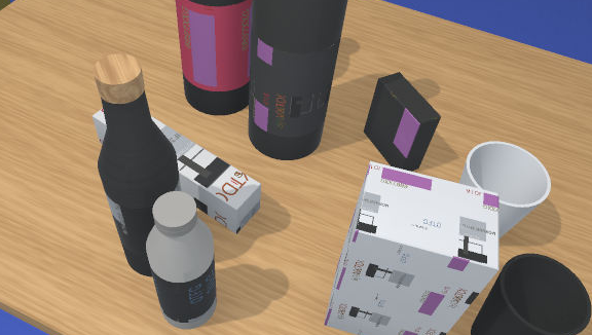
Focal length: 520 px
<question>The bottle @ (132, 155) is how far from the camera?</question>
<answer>Roughly 370 mm.</answer>
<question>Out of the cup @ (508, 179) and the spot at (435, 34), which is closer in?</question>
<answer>The cup @ (508, 179).</answer>
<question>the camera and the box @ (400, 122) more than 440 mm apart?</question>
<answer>Yes.</answer>
